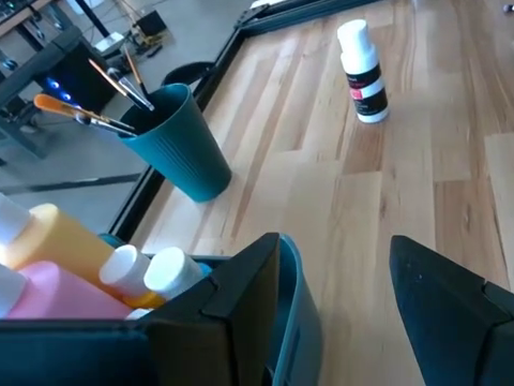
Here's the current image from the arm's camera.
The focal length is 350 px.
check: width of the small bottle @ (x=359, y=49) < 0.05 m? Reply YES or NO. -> YES
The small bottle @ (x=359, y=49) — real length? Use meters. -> 0.101 m
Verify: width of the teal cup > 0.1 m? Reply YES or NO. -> NO
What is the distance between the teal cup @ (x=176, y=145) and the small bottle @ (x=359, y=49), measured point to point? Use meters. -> 0.188 m
